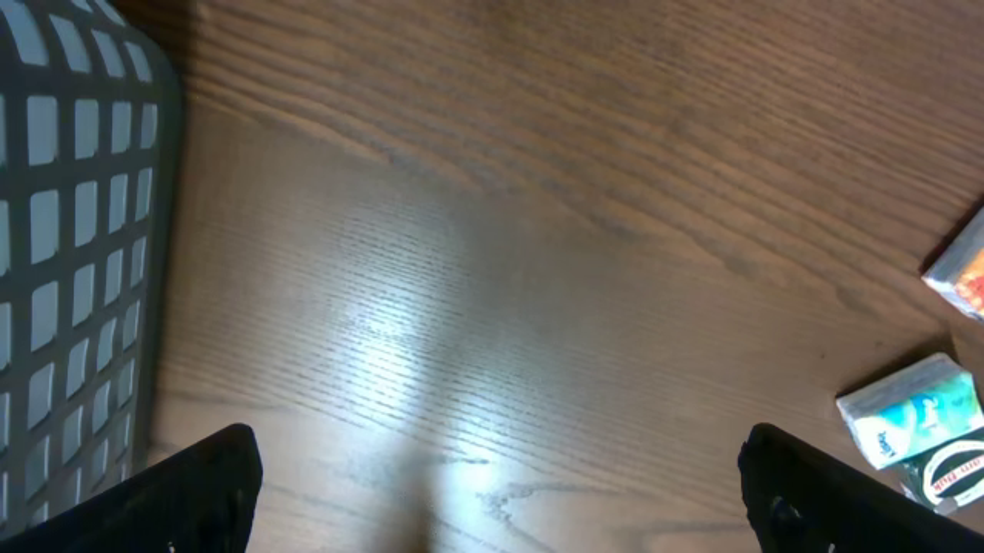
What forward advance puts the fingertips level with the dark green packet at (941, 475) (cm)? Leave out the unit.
18.1

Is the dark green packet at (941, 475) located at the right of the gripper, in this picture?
Yes.

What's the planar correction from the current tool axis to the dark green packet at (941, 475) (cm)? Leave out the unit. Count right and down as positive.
31.4, 20.5

